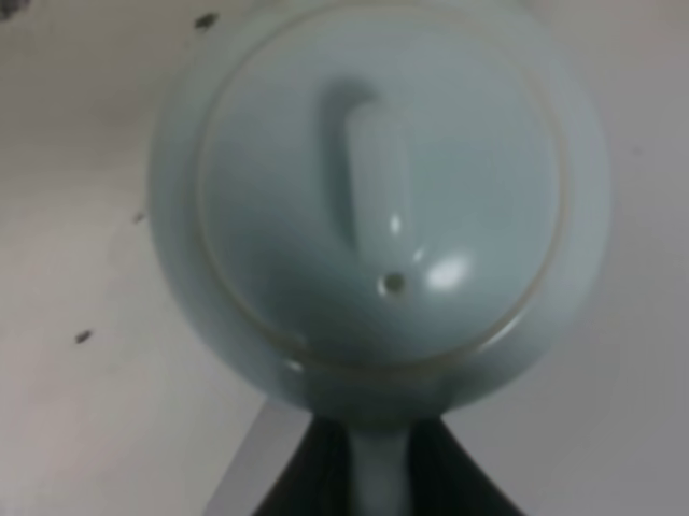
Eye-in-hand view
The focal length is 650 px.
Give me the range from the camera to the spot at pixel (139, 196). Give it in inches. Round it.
Roughly 11 in.
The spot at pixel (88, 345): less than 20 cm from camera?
nope
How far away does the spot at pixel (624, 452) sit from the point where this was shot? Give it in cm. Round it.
The spot at pixel (624, 452) sits about 45 cm away.
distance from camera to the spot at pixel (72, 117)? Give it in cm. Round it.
22 cm from the camera.
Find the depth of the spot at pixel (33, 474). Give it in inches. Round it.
The spot at pixel (33, 474) sits about 14 in away.
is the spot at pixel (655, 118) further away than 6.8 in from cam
yep
